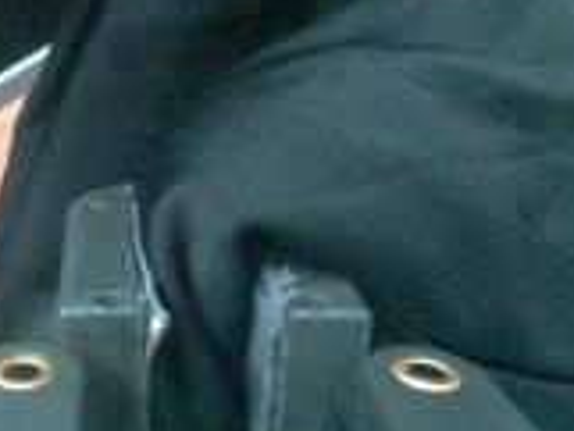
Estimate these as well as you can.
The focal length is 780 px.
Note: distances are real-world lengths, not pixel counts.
distance pixel [543, 393] to pixel [176, 386]: 4.5 centimetres.
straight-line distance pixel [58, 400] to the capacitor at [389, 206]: No capacitor visible.
viewer distance to pixel [279, 400]: 8.4 centimetres.
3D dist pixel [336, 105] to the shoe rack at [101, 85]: No shoe rack in this image.
distance camera to the garment at [490, 176]: 9.8 centimetres.
